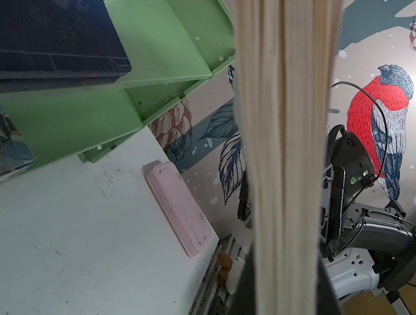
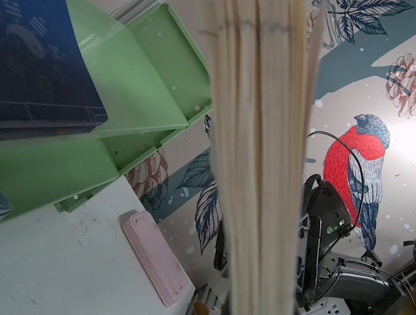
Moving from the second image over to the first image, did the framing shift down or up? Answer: down
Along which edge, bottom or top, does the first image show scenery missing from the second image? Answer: bottom
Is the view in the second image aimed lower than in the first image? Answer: no
